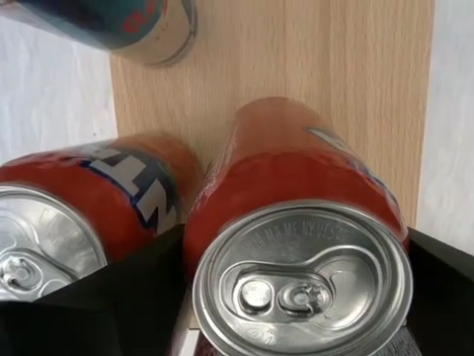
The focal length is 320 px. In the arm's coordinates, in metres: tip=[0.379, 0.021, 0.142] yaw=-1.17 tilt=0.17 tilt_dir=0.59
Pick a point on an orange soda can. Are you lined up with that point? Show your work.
Orange soda can: at (294, 258)
Going straight down, the gripper lands at: (282, 237)
Offset right in the image ≈ 0.001 m
Offset up in the image ≈ 0.008 m (measured in the arm's xy plane; from this camera angle, the point appears below the landing spot)
Image right, in the arm's axes = (cos(yaw), sin(yaw)) = (cos(-1.17), sin(-1.17)) = (0.390, -0.921)
Image up, in the arm's axes = (-sin(yaw), cos(yaw)) = (0.921, 0.390)
Move = offset right × image right + offset up × image up = 0.001 × (0.390, -0.921) + 0.008 × (0.921, 0.390) = (0.008, 0.002) m
New position = tip + move = (0.379, 0.021) + (0.008, 0.002) = (0.387, 0.023) m
Length of the move = √(0.008² + 0.002²) = 0.008 m
Lined up (within 0.02 m)? 0.008 < 0.02, so yes
